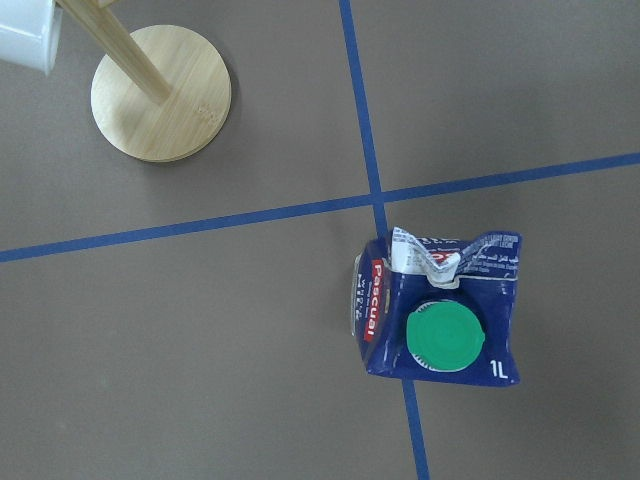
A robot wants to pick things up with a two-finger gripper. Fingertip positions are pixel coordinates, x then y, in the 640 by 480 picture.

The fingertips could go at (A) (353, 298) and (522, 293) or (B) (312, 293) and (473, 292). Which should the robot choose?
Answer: A

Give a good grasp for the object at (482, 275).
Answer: [[356, 305], [519, 308]]

